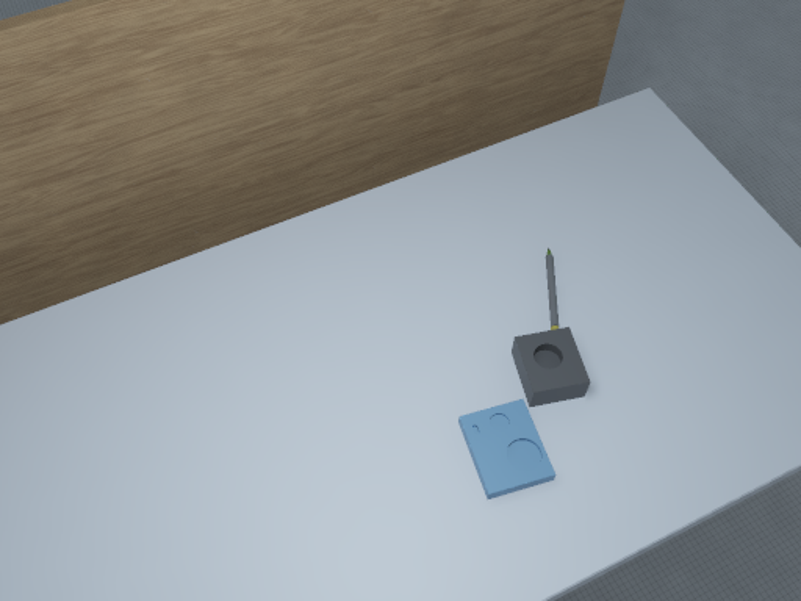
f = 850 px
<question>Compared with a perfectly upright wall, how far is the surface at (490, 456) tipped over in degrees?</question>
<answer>90 deg</answer>
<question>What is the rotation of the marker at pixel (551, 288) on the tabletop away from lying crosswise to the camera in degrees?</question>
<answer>88 deg</answer>
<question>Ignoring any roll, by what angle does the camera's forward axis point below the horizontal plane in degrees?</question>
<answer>56 deg</answer>
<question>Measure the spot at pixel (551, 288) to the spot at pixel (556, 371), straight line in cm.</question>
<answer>15 cm</answer>
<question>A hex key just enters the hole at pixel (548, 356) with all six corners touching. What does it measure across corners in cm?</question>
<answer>4 cm</answer>
